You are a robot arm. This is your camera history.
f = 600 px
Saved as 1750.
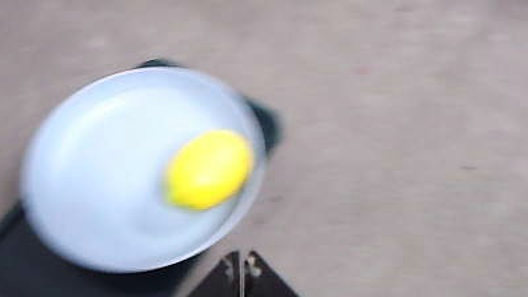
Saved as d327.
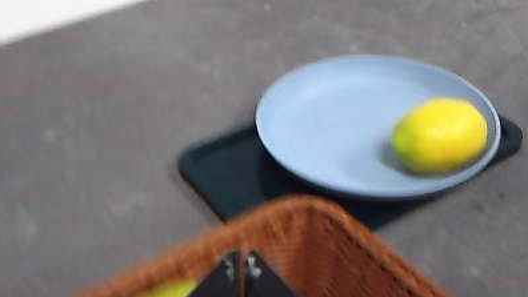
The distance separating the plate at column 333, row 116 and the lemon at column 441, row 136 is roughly 126 millimeters.
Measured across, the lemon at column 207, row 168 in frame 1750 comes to 56 millimeters.
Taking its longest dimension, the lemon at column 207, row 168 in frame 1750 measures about 85 millimeters.
